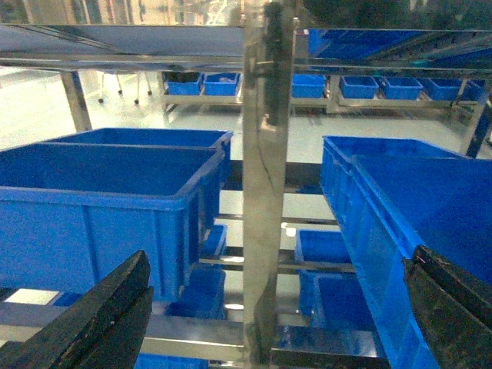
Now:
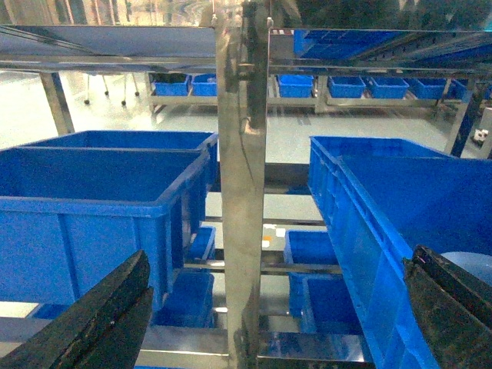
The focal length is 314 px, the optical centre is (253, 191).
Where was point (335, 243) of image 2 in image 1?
[348, 241]
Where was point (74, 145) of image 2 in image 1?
[93, 142]
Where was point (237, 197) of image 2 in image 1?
[258, 190]
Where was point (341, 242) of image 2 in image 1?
[354, 240]
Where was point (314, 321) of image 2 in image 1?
[325, 319]
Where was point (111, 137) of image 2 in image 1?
[127, 135]
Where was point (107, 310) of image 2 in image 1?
on the gripper
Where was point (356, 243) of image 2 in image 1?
[370, 241]
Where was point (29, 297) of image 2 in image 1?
[51, 285]
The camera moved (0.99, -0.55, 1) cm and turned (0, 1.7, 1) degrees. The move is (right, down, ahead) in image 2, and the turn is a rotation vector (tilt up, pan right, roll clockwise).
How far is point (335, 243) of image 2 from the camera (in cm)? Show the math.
In image 1: (348, 241)
Lens distortion: small
With the camera's turn undone = (348, 241) rotated by (0, -1.7, -1) degrees = (339, 239)
Shift in x = 339 - 335 = 4 px, too small to triangulate
Depth by eye ≈ 62.1 cm
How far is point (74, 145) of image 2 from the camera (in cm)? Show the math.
In image 1: (93, 142)
Lens distortion: small
With the camera's turn undone = (93, 142) rotated by (0, -1.7, -1) degrees = (80, 144)
Shift in x = 80 - 74 = 6 px, too small to triangulate
Depth by eye ≈ 98.2 cm
